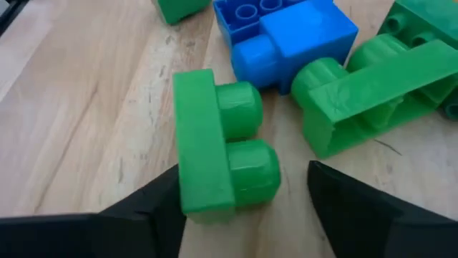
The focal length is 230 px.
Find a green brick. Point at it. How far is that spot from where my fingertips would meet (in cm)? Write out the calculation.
Where the fingertips would meet: pixel (252, 169), depth ≈ 10.9 cm
Green brick: pixel (358, 100), depth ≈ 8.7 cm
Forward = object depth - fingertip depth = 8.7 - 10.9 = -2.2 cm
Right of the fingertips ≈ 3.8 cm
Down from the fingertips ≈ -3.0 cm
Straight-line distance = sqrt(forward^2 + right^2 + down^2) = sqrt((-2.2)^2 + 3.8^2 + (-3.0)^2) = 5.3 cm
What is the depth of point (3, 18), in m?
0.204
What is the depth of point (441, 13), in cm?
9.8
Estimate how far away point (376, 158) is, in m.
0.106
